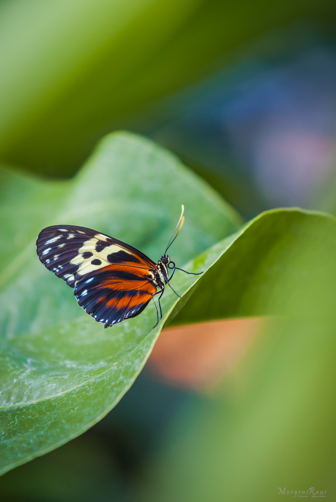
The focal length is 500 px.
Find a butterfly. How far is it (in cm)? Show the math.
Pixel: (105, 270)
Opposite edges: (36, 244), (178, 295)
Apparent size = √((178 - 36)² + (295 - 244)²) = 151 px
Actual size ≈ 4.5 cm
Depth = focal length · actual size / apparent size = 500 · 4.5 / 151 = 14.9 cm
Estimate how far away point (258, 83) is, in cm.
22.1
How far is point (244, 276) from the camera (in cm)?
12.9
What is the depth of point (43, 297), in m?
0.159
